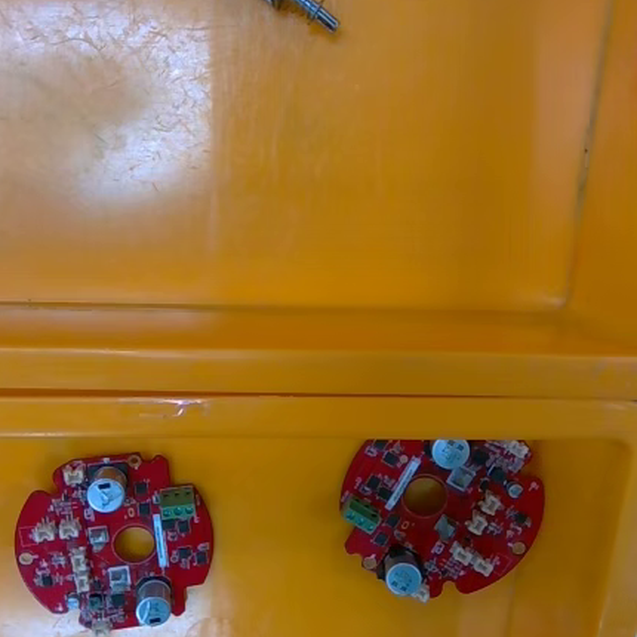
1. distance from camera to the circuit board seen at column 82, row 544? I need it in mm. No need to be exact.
Approx. 276 mm
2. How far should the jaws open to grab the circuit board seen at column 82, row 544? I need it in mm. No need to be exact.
Approx. 94 mm
